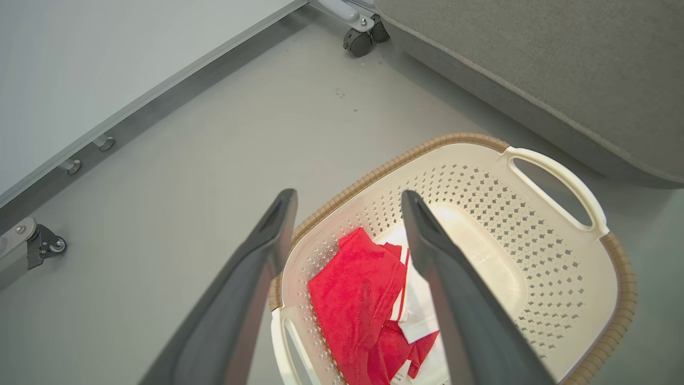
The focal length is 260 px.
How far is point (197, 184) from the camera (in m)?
0.54
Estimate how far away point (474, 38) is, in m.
0.35
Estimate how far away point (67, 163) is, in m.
0.56
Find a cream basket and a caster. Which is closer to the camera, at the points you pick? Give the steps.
Cream basket: at (549, 261), depth ≈ 28.8 cm
Caster: at (357, 43), depth ≈ 58.6 cm
Depths: 28.8 < 58.6
Closer: cream basket
